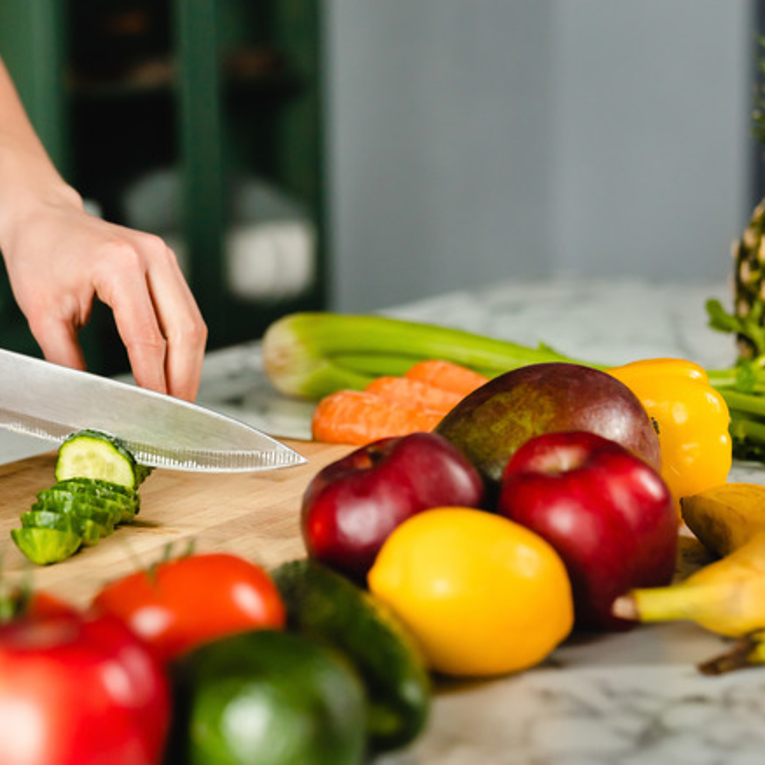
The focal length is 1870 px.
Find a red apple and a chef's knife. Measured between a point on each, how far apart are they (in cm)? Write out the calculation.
Red apple: pixel (594, 517), depth ≈ 73.0 cm
Chef's knife: pixel (68, 406), depth ≈ 97.9 cm
Gap in the image plane ≈ 23.2 cm
Depth gap = 97.9 - 73.0 = 24.9 cm
Total distance = √(gap in the image plane² + depth gap²) = √(23.2² + 24.9²) = 34.0 cm
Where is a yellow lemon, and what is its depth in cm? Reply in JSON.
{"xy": [474, 591], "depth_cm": 69.5}
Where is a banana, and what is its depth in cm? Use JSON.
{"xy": [750, 563], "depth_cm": 73.8}
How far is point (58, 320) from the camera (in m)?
1.06
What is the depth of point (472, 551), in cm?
70.0
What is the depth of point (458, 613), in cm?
69.8
